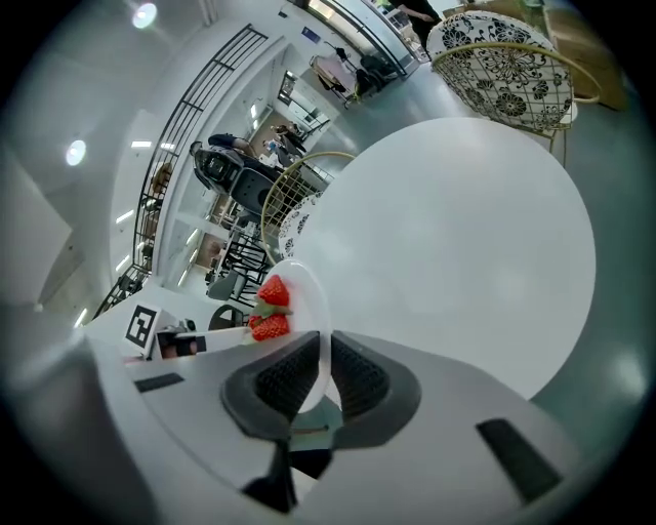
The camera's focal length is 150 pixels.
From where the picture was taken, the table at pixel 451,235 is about 14.4 centimeters away.
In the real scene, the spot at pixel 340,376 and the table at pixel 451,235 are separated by 17.4 centimeters, point to point.
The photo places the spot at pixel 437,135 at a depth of 18.9 centimeters.
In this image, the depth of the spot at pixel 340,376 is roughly 9.0 centimeters.
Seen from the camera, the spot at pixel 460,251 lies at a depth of 13.1 centimeters.
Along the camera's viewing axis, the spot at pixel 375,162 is 28.9 centimeters out.
